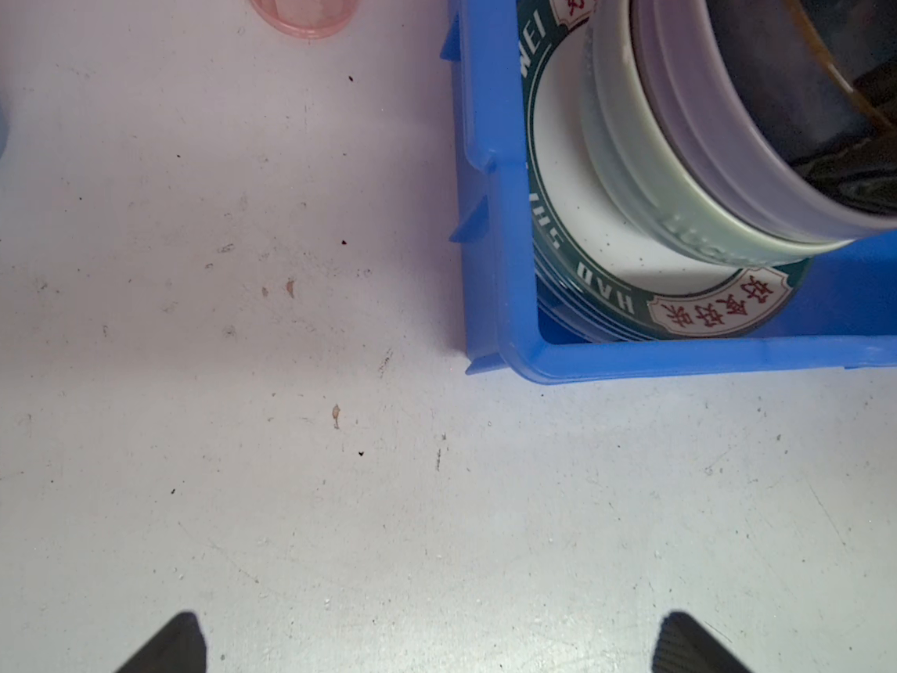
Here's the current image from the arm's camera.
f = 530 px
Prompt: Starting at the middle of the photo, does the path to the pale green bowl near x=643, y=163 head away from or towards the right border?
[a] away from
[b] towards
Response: b

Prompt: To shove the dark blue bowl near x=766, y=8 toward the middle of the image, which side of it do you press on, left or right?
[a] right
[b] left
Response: a

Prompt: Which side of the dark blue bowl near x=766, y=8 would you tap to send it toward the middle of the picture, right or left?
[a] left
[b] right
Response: b

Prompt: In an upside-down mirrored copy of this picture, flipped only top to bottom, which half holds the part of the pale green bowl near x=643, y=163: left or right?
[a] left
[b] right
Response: b

